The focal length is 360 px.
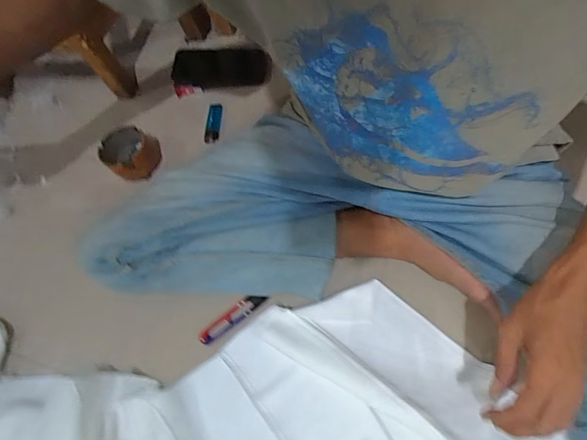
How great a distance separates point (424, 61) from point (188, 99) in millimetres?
586

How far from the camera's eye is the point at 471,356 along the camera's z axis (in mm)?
423

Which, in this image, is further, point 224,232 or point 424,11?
point 224,232

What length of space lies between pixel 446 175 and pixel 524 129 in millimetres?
85

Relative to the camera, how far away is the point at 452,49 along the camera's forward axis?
25.5 cm

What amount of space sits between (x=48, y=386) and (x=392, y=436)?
0.453 meters

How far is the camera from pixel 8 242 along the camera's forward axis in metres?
0.695

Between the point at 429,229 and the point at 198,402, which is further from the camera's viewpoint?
the point at 198,402

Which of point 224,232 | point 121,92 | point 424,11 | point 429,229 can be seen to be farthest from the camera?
point 121,92

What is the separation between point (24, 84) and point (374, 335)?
0.909 meters

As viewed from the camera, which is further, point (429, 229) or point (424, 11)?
point (429, 229)

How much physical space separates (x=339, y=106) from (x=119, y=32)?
0.733m

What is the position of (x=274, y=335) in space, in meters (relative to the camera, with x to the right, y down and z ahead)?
(-0.024, 0.155, 0.490)

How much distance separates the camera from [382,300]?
471 mm

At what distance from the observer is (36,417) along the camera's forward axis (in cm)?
51.0

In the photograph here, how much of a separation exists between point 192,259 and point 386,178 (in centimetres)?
26.7

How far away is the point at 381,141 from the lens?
370 millimetres

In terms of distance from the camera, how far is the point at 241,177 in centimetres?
48.0

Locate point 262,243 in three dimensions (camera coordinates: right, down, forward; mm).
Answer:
(-40, 31, 480)

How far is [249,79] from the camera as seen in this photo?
851mm

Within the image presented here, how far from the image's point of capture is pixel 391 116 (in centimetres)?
34.5

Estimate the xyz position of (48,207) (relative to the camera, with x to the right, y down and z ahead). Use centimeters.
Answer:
(-49.0, -2.6, 78.3)

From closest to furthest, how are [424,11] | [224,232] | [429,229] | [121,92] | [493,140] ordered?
1. [424,11]
2. [493,140]
3. [429,229]
4. [224,232]
5. [121,92]
